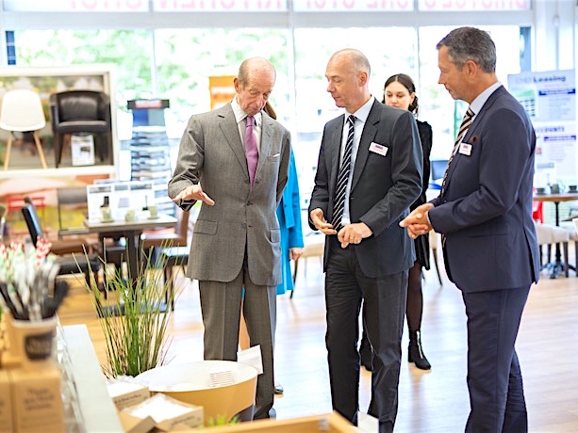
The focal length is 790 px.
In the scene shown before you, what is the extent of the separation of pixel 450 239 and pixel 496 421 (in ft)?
2.35

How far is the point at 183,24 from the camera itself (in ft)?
34.1

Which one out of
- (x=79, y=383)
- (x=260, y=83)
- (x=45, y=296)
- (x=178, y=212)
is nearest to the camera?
(x=45, y=296)

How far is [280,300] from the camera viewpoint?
7.48m

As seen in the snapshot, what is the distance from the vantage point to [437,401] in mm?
4358

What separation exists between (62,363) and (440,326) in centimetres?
439

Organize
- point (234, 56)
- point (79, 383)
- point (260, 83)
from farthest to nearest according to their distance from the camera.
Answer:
1. point (234, 56)
2. point (260, 83)
3. point (79, 383)

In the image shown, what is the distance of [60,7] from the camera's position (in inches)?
392

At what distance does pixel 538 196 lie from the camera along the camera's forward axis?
815cm

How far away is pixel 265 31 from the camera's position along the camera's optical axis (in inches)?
427

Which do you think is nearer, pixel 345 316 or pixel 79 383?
pixel 79 383

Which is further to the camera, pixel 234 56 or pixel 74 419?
pixel 234 56

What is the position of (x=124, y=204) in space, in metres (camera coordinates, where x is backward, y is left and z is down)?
(-7.45, 1.55, -0.11)

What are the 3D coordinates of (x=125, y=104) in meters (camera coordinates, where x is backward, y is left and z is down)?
(-10.68, 2.21, -1.52)

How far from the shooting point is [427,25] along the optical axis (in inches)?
449

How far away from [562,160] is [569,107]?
2.15 ft

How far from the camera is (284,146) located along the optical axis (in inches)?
151

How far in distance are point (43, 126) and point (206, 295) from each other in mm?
5523

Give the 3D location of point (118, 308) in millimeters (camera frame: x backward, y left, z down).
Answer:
(-2834, 615, 331)

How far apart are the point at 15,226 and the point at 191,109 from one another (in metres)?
3.12

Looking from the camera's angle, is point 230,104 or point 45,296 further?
point 230,104

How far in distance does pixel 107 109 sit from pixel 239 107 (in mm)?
5100

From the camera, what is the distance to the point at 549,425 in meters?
3.93
